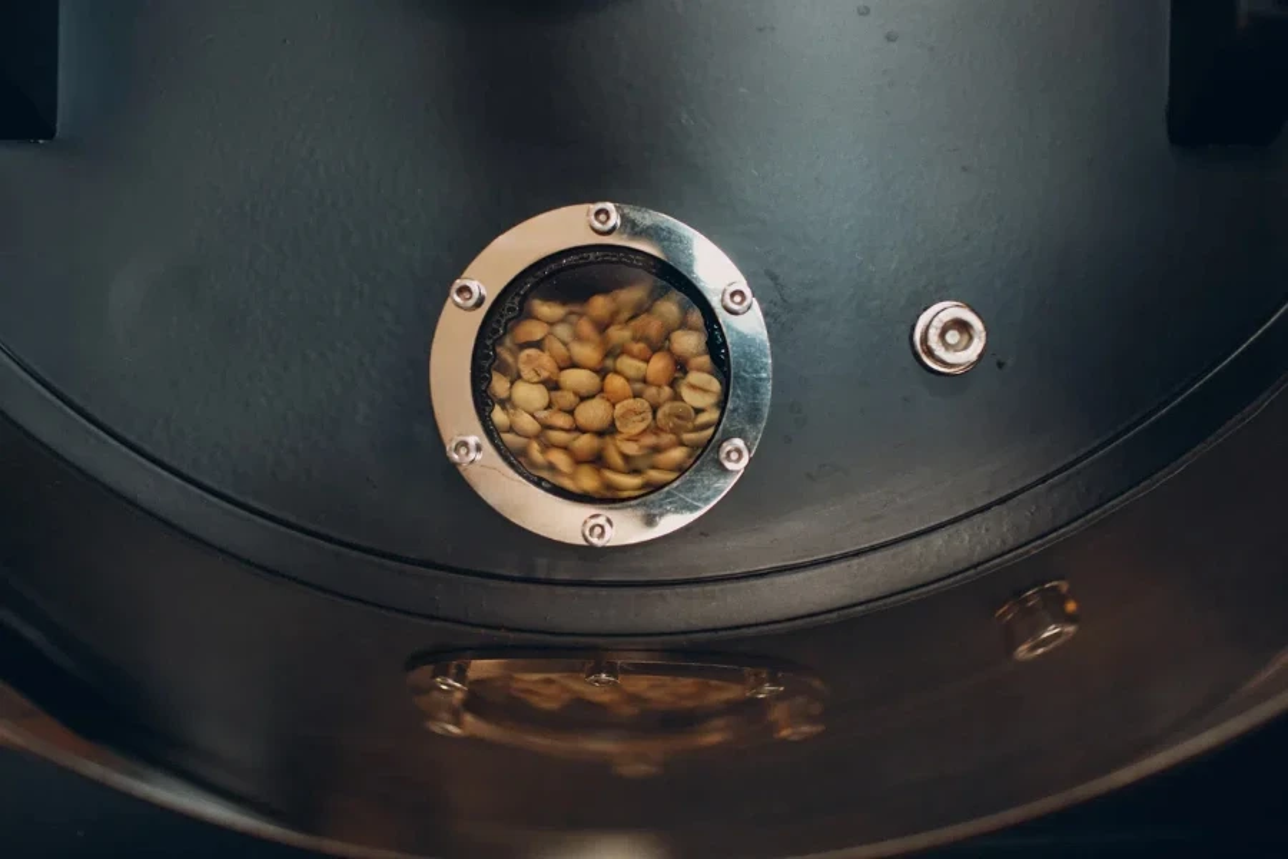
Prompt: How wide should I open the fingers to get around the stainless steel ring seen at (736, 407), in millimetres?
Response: 90

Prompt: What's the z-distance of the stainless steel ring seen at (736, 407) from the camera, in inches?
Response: 15.9

